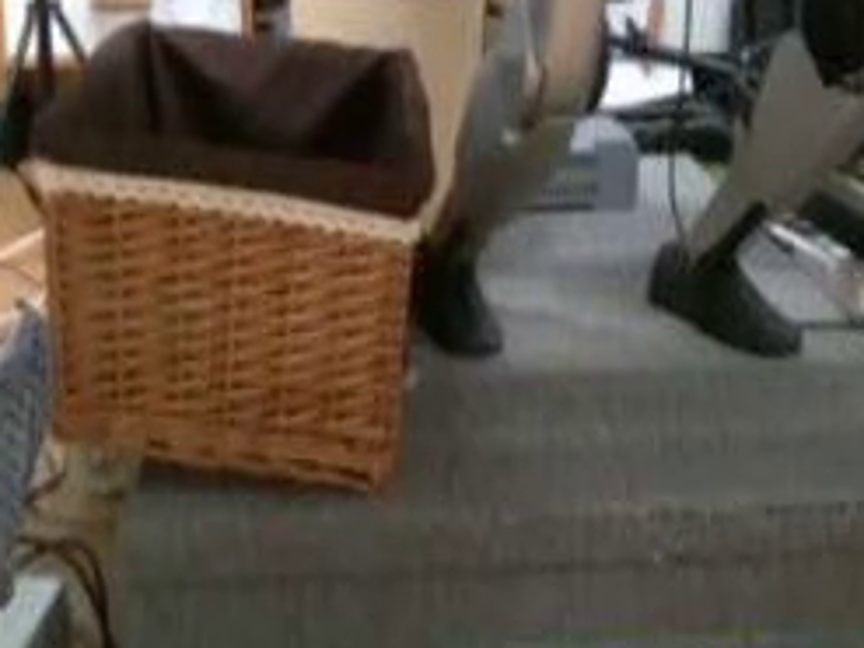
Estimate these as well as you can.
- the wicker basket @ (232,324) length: 28.8 cm
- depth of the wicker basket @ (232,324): 92.8 cm
